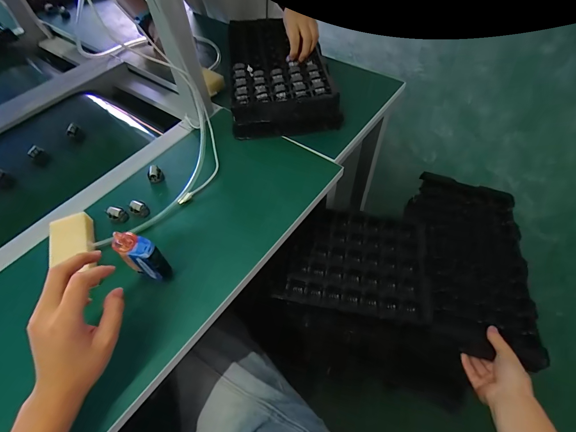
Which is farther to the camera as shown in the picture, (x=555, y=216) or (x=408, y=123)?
(x=408, y=123)

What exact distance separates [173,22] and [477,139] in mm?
1578

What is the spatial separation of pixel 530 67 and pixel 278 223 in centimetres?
226.9

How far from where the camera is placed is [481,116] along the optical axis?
1664mm

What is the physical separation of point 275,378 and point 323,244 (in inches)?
9.63

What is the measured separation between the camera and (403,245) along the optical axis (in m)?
0.595

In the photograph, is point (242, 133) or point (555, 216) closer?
point (242, 133)

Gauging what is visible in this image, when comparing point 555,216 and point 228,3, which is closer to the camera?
point 228,3

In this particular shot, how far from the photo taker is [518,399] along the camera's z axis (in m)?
0.402

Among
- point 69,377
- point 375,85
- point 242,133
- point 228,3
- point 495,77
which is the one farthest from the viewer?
point 495,77

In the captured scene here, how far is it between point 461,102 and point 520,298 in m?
1.518

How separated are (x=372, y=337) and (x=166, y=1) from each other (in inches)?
28.99

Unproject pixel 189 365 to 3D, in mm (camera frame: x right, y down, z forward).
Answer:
(-161, 245, 509)

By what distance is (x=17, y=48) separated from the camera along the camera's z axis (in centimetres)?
91.0

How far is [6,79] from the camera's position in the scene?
0.913m

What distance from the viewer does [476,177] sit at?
149.8 centimetres

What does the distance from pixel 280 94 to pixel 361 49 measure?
1.763 meters

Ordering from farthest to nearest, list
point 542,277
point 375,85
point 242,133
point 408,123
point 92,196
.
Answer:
point 408,123 → point 542,277 → point 375,85 → point 242,133 → point 92,196

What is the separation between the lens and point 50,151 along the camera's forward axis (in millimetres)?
617

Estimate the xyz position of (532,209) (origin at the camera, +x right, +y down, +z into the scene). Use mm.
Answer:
(1063, -28, 1355)

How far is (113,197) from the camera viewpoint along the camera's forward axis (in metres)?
0.519

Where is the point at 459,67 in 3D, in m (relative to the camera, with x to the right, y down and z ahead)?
(1.109, -0.958, 2.007)

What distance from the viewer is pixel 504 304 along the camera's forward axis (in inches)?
21.85
